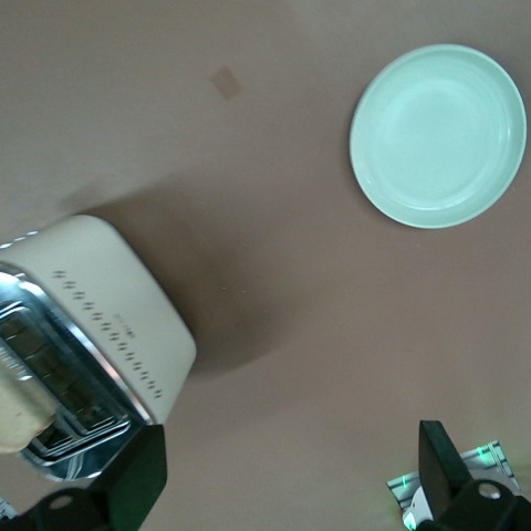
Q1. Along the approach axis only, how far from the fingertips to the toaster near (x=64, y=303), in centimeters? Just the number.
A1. 22.9

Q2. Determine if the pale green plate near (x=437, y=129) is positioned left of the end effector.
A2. no

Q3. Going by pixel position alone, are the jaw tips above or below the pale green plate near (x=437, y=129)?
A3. below

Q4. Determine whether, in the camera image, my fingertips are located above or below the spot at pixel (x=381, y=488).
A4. above

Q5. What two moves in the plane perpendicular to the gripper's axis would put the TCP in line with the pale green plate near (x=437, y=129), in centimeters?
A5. 14.3 right and 19.4 up

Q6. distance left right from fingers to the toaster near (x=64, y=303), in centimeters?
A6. 22.7 left

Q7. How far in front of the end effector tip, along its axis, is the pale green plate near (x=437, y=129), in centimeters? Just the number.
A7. 34.8

